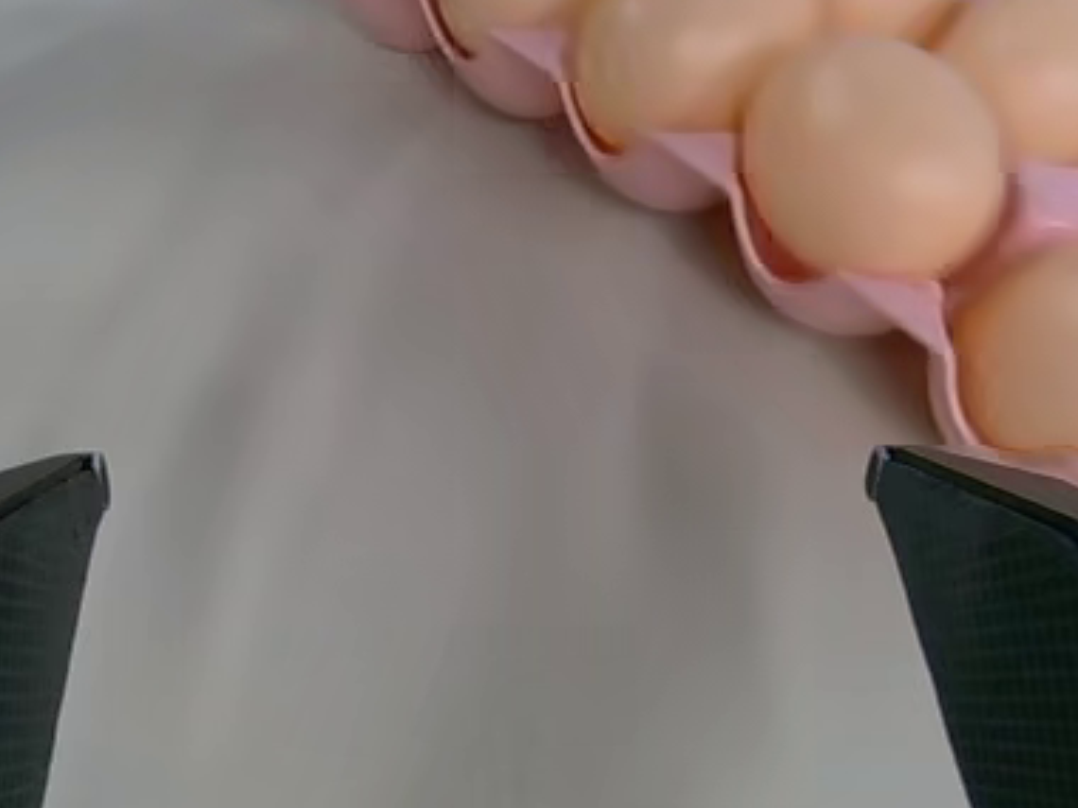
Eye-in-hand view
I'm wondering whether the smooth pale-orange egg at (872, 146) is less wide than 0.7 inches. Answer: No
